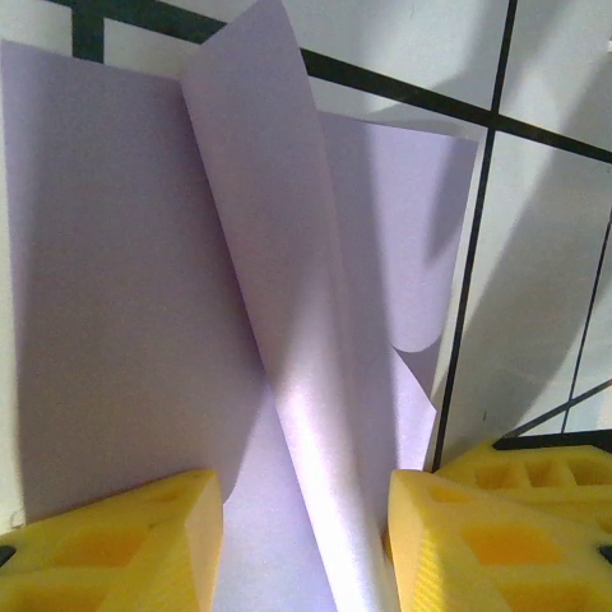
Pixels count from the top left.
Seen from the gripper's frame, the fingertips reach the paper near (144, 379) by moving 2.5 cm left, 2.7 cm up and 0.3 cm back.
